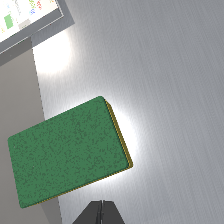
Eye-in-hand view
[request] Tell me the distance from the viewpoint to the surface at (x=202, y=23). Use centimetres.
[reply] 20.6
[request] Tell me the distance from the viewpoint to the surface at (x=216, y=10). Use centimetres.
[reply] 20.6
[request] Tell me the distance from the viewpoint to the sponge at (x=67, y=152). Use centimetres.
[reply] 17.9
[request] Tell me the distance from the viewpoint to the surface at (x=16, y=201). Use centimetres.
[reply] 21.2
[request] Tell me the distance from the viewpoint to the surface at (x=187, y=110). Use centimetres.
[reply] 19.0
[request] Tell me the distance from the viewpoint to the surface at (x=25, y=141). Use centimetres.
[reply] 19.3
